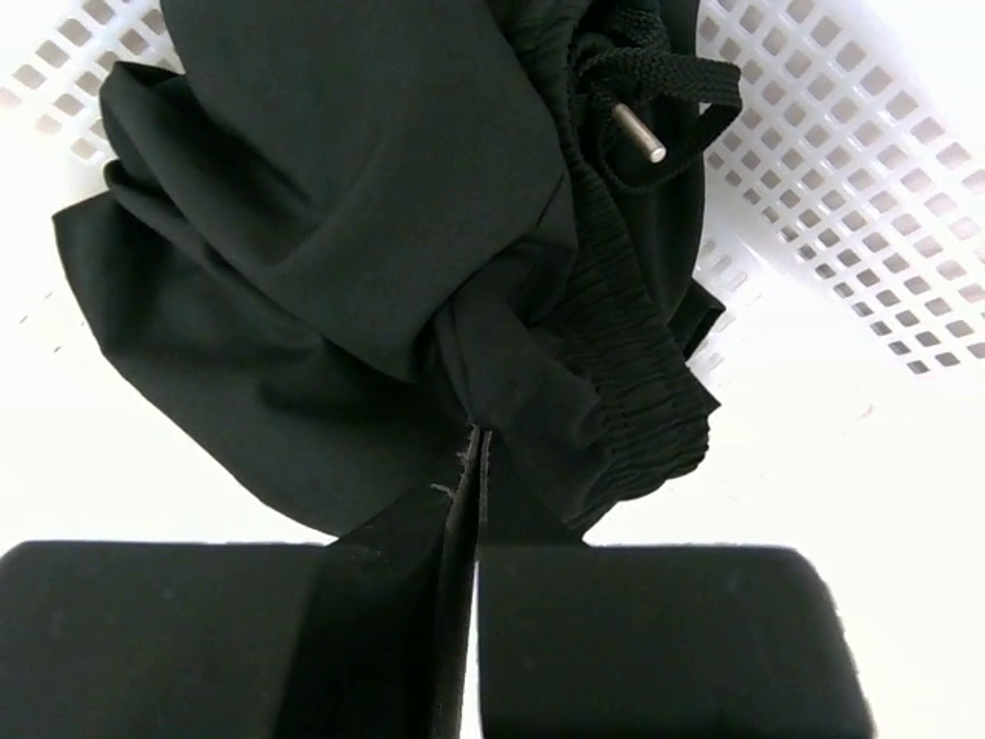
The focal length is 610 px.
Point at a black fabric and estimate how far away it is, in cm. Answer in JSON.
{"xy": [357, 250], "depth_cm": 14.6}
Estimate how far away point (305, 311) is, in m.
0.154
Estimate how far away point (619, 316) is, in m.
0.159
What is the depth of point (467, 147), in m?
0.138
